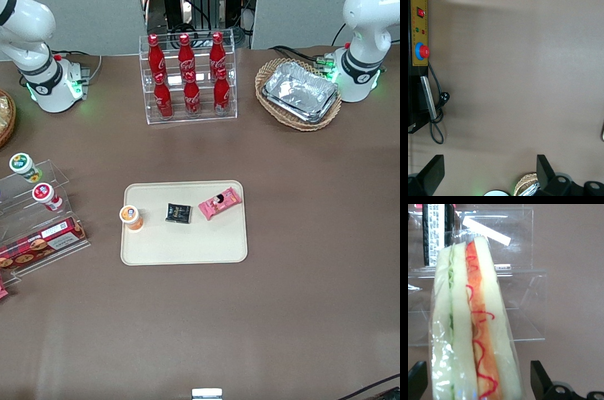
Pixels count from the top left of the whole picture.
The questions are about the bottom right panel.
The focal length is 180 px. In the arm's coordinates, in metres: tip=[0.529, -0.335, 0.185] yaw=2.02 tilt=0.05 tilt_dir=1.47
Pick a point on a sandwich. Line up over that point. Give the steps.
Sandwich: at (475, 338)
Spot straight below the gripper: (482, 313)
Gap right in the picture ≈ -0.001 m
Gap up in the picture ≈ 0.034 m, after correcting for the viewing angle (in raw pixels, the point is below the landing spot)
Picture right, in the arm's axes = (cos(yaw), sin(yaw)) = (cos(2.02), sin(2.02)) = (-0.434, 0.901)
Picture up, in the arm's axes = (-sin(yaw), cos(yaw)) = (-0.901, -0.434)
Move = gap right × picture right + gap up × picture up = -0.001 × (-0.434, 0.901) + 0.034 × (-0.901, -0.434) = (-0.030, -0.016) m
New position = tip + move = (0.529, -0.335) + (-0.030, -0.016) = (0.499, -0.351) m
Distance to move = √((-0.030)² + (-0.016)²) = 0.034 m
Lined up before moving (within 0.02 m)? 0.034 ≥ 0.02, so no
